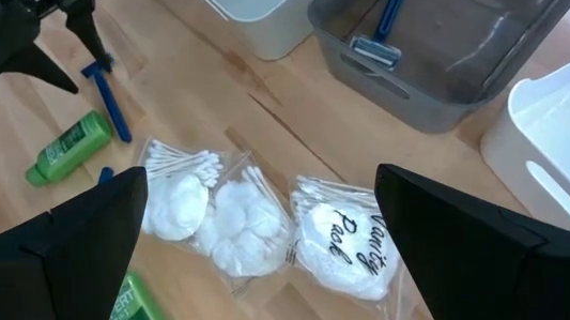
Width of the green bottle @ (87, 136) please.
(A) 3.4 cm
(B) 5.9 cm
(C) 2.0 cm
A
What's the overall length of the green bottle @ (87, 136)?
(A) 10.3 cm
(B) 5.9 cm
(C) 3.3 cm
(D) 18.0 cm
A
